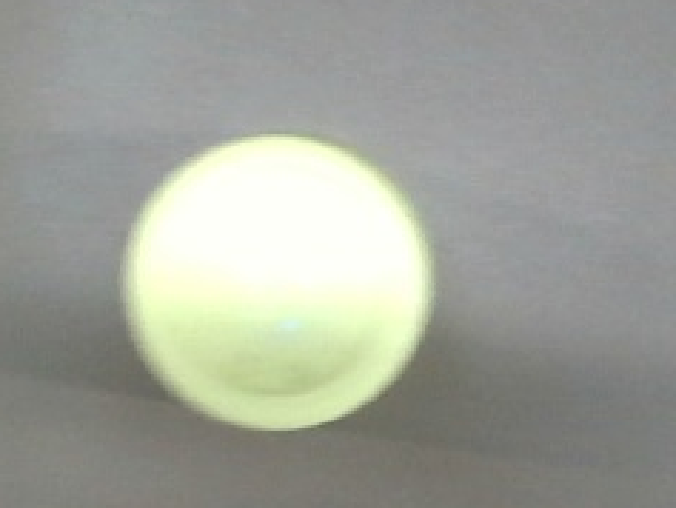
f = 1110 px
Input: I'd like to know the width of the yellow cup. In cm, please. Roughly is fine.
Output: Just about 6 cm.
Input: What's the z-distance of the yellow cup from the camera in cm? Roughly is fine.
Output: Roughly 21 cm.
